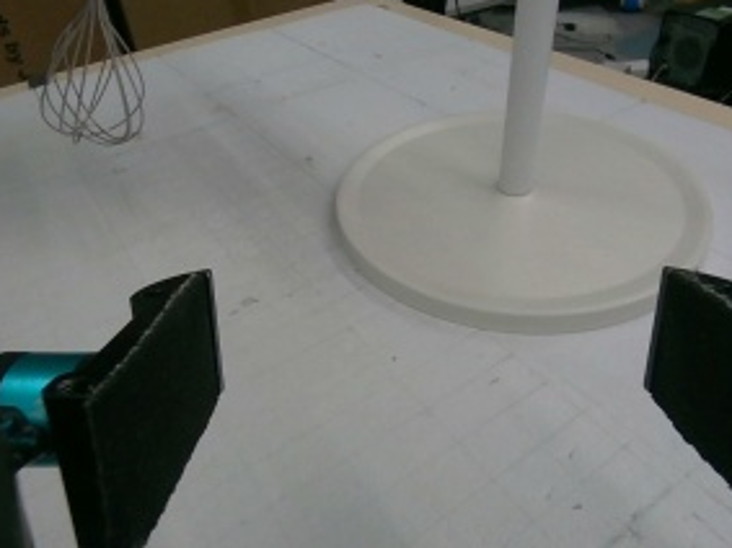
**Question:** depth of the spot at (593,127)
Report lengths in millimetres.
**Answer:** Around 370 millimetres.

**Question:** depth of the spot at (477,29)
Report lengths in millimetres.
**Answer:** Around 578 millimetres.

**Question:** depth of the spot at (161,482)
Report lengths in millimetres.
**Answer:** Around 78 millimetres.

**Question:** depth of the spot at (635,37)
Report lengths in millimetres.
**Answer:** Around 2186 millimetres.

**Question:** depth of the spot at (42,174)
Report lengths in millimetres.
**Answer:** Around 414 millimetres.

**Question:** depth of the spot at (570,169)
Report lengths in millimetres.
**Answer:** Around 333 millimetres.

